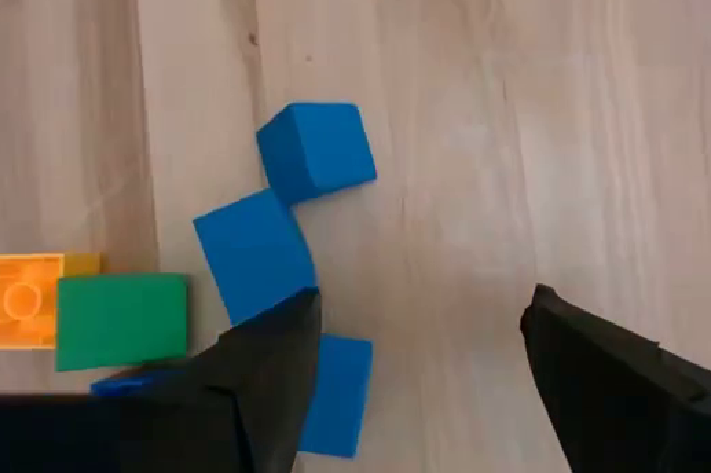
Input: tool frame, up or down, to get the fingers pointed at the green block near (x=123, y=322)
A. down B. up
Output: A
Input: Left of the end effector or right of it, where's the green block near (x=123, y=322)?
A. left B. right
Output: A
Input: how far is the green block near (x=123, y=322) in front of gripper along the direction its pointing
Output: 2.7 cm
